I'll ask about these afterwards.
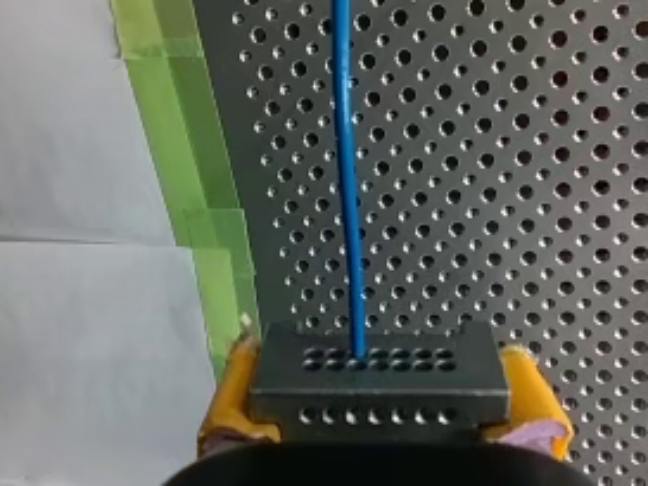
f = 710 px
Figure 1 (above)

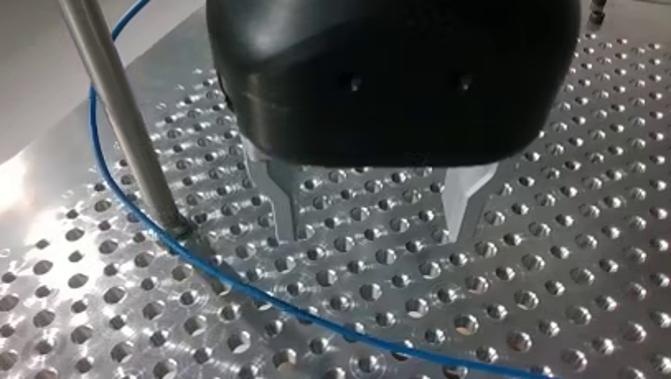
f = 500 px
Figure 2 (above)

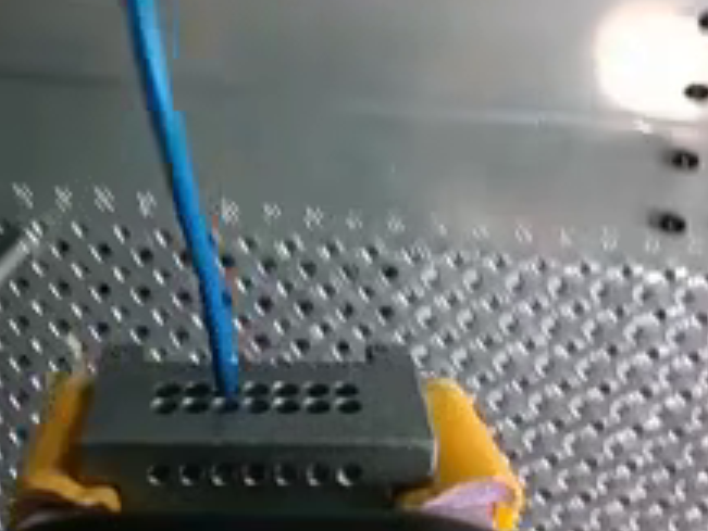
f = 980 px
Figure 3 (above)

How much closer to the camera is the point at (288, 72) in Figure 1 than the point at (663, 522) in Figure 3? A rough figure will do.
0.12 m
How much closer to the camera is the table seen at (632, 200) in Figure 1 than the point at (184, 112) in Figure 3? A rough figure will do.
0.07 m
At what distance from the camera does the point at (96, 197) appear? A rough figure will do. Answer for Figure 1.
0.48 m
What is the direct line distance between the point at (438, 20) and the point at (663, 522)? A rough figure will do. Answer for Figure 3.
0.28 m
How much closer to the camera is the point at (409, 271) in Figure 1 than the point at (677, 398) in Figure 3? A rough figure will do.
0.08 m
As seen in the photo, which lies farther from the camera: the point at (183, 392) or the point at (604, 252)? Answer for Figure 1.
The point at (183, 392)
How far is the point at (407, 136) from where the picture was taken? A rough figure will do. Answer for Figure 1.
0.40 m
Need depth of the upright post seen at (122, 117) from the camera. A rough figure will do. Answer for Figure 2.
0.19 m
